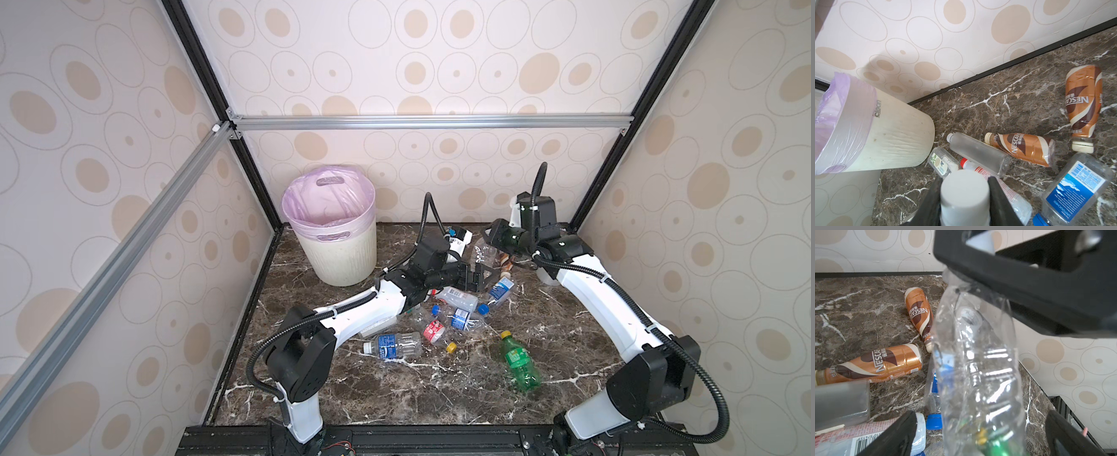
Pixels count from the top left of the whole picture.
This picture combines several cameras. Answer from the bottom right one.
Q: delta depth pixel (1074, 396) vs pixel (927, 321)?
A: 160mm
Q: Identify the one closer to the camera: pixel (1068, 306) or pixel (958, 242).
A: pixel (1068, 306)
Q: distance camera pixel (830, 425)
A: 194mm
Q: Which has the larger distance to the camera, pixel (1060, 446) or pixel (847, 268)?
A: pixel (847, 268)
